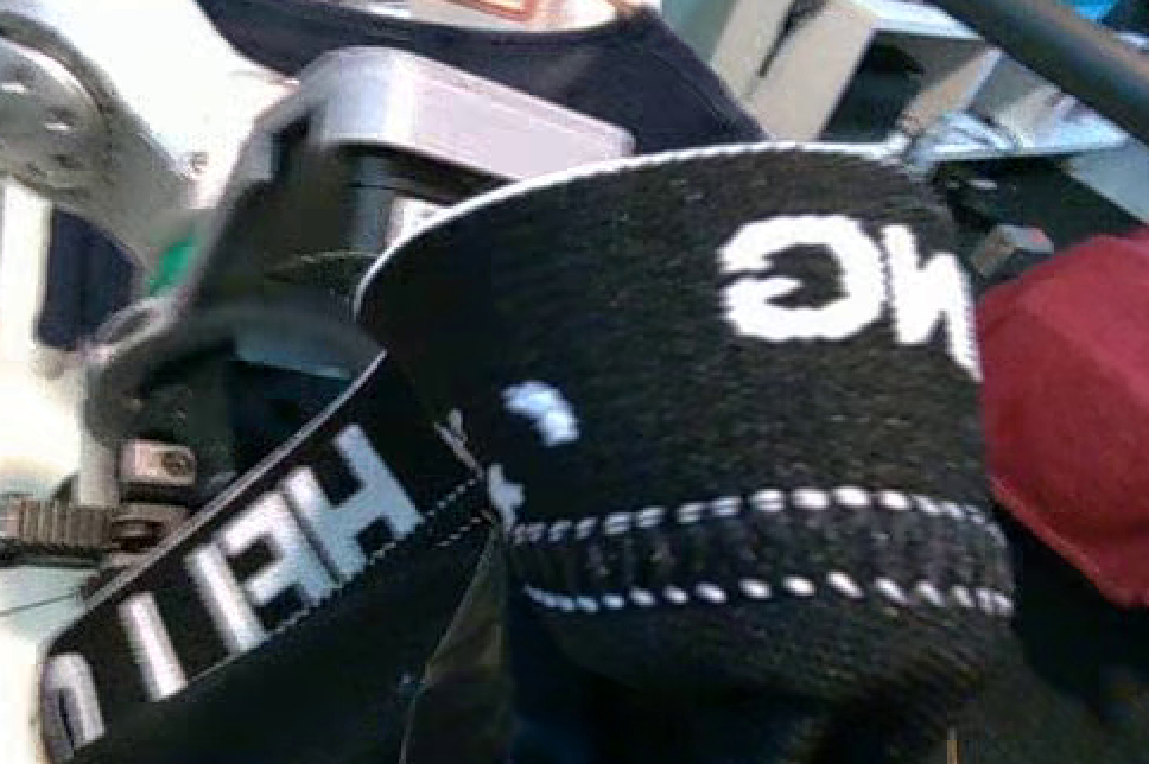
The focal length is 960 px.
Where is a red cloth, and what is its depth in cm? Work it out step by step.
Position in the image: (1116, 349)
Edges: (1114, 238), (1114, 601)
Size in the image = 601 - 238 = 363 px
Physical size ≈ 43.5 cm
Depth = focal length * physical size / size in the image = 960 * 43.5 / 363 = 115.0 cm
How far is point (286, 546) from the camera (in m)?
0.144
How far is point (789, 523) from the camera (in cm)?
6.5
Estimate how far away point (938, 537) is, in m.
0.068
